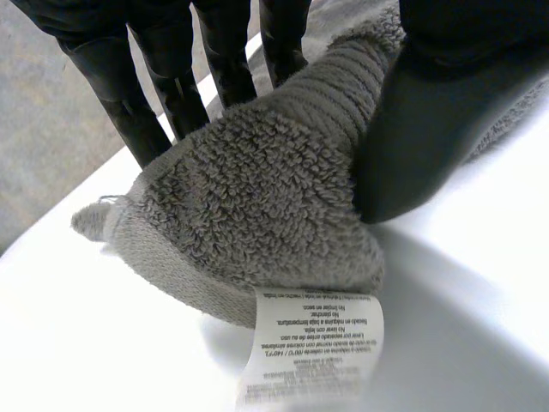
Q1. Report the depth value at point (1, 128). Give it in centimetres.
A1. 53 centimetres

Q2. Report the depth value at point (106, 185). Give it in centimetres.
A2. 55 centimetres

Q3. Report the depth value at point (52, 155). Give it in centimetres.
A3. 58 centimetres

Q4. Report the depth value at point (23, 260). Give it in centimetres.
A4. 52 centimetres

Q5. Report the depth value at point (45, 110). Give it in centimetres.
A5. 55 centimetres

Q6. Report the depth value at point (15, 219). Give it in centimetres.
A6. 58 centimetres

